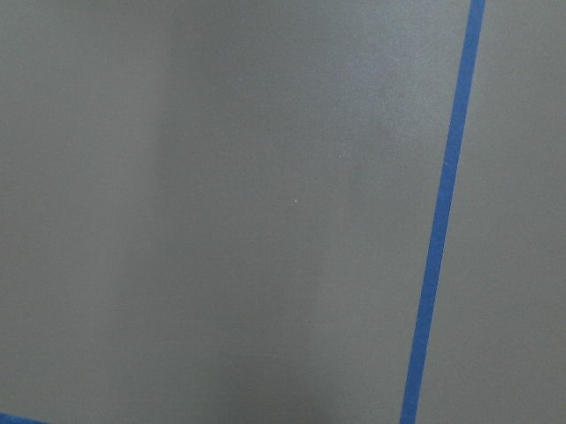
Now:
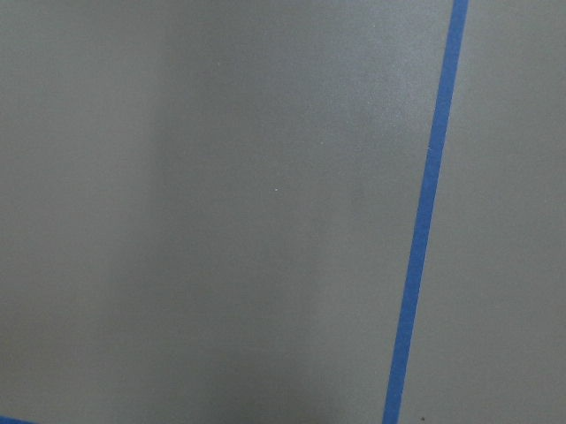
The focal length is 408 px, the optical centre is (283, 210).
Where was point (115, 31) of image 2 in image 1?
[140, 47]
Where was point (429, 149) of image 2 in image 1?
[444, 163]
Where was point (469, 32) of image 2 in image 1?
[483, 49]
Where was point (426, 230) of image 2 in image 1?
[441, 242]
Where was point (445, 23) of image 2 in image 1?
[459, 41]
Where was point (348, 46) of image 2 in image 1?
[365, 63]
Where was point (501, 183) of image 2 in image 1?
[515, 196]
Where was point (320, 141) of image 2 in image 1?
[338, 155]
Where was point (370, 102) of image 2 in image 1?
[386, 117]
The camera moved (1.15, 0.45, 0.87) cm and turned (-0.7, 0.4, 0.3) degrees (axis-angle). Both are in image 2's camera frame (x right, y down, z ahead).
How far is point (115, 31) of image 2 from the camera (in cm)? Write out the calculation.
Match in image 1: (140, 47)
Lens distortion: small
With the camera's turn undone = (140, 47) rotated by (0.7, -0.4, -0.3) degrees = (135, 42)
Disparity in x = 135 - 115 = 20 px
Pixels from centre = 135 - 283 = -148 px
Depth = (focal length × move right - pixels from centre × move ahead) / disparity = (408 × 1.15 - (-148) × 0.87) / 20 = (469.2 - (-128.76)) / 20 = 597.96 / 20 = 29.9 cm
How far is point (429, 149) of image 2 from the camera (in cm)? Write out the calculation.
Match in image 1: (444, 163)
Lens distortion: small
With the camera's turn undone = (444, 163) rotated by (0.7, -0.4, -0.3) degrees = (441, 157)
Disparity in x = 441 - 429 = 12 px
Pixels from centre = 441 - 283 = 158 px
Depth = (focal length × move right - pixels from centre × move ahead) / disparity = (408 × 1.15 - 158 × 0.87) / 12 = (469.2 - 137.46) / 12 = 331.74 / 12 = 27.6 cm
